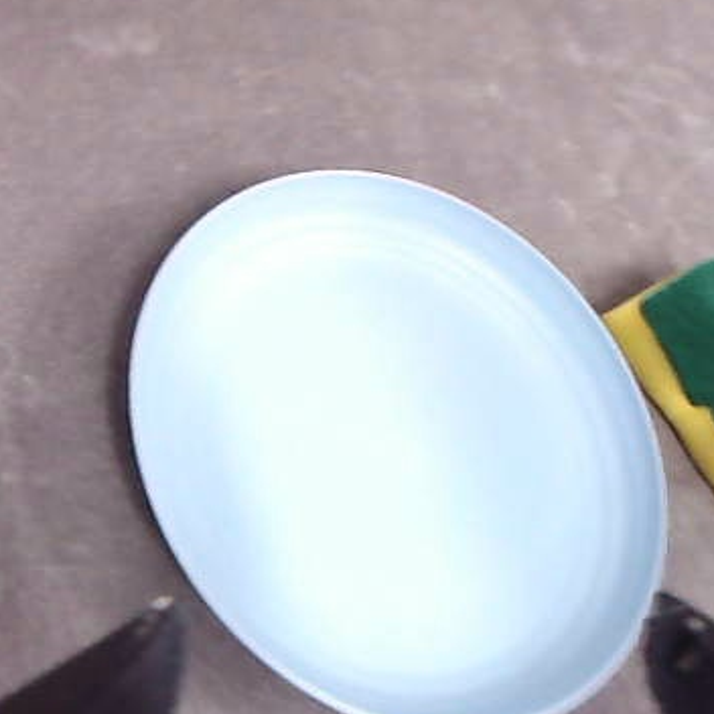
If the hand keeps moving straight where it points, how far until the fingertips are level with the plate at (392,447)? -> 7.5 inches.
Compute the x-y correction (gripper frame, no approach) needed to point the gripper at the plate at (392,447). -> Left: 0.3 inches; down: 1.8 inches.
